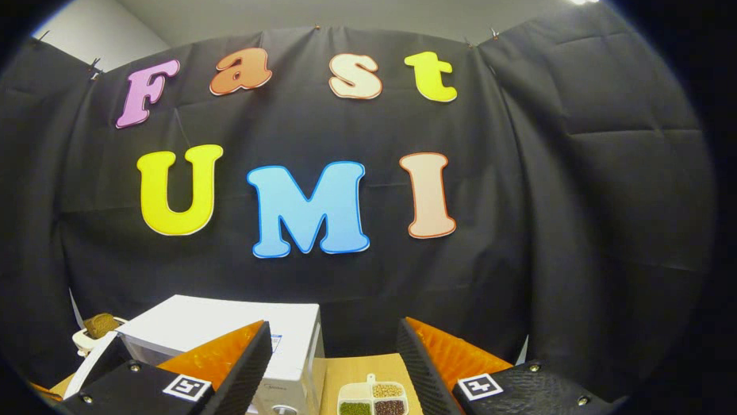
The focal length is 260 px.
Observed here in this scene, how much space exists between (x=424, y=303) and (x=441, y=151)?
0.545 metres

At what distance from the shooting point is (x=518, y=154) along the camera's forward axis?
75.2 centimetres

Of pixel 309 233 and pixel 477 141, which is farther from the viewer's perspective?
pixel 477 141

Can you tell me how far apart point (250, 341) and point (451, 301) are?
756 mm

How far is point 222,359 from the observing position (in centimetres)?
8.2

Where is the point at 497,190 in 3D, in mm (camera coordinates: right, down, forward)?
(431, -69, 769)

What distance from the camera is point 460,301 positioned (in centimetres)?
73.5

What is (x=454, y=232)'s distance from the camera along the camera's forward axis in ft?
2.493

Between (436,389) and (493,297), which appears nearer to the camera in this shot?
(436,389)

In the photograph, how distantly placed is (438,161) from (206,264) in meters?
0.796

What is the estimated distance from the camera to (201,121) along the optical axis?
0.636 meters

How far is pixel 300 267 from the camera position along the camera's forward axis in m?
0.677

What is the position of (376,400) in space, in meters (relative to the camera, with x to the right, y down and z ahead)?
(0.038, 0.485, 0.412)

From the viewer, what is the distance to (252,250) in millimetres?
653

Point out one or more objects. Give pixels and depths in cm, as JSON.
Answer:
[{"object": "divided bean tray", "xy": [371, 401], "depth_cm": 40.9}, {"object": "microwave", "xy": [191, 320], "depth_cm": 36.9}]

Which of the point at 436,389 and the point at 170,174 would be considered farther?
the point at 170,174

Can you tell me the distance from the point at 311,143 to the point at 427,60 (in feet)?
2.009

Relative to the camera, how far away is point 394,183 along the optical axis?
2.448 ft
